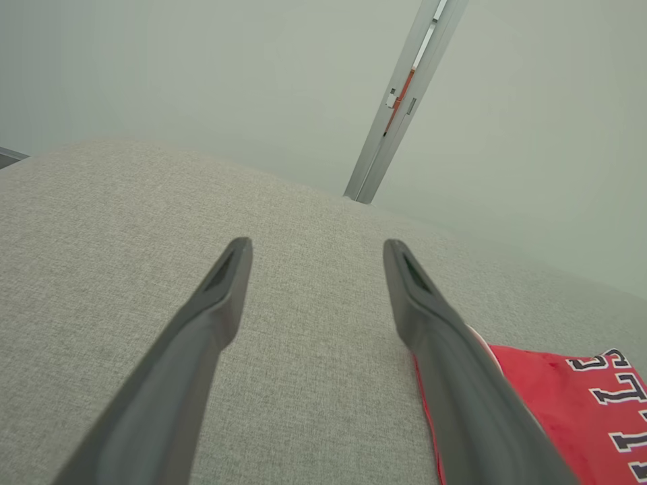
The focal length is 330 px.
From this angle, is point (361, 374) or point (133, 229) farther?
point (133, 229)

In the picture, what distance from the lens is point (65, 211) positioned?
0.885 feet

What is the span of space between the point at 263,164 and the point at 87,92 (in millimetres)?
426

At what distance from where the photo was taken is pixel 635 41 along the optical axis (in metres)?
0.618

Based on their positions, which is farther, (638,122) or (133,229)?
(638,122)

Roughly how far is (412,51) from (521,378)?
62.1cm

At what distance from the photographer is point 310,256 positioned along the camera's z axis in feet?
1.048

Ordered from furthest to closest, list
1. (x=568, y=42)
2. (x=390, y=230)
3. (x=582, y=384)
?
1. (x=568, y=42)
2. (x=390, y=230)
3. (x=582, y=384)

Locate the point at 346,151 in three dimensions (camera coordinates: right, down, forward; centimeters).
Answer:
(5.3, -21.1, 75.7)

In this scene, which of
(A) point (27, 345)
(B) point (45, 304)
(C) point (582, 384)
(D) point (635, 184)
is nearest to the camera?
(A) point (27, 345)

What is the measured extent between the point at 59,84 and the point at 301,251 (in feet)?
2.537

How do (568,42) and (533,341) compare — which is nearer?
(533,341)

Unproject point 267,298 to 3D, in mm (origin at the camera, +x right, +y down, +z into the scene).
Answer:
(-44, 44, 259)

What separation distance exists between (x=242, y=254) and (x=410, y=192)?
758 millimetres

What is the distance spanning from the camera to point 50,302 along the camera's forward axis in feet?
0.656

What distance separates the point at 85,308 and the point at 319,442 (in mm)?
169

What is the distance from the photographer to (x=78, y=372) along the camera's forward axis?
17.5 centimetres

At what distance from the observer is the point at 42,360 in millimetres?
173

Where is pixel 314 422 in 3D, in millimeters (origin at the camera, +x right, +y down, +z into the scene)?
(-5, 108, 199)

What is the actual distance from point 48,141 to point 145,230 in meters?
0.756

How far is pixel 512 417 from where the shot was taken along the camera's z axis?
5.8 centimetres

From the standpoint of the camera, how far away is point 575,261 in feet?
2.926

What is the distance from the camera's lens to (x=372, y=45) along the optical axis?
2.092 ft
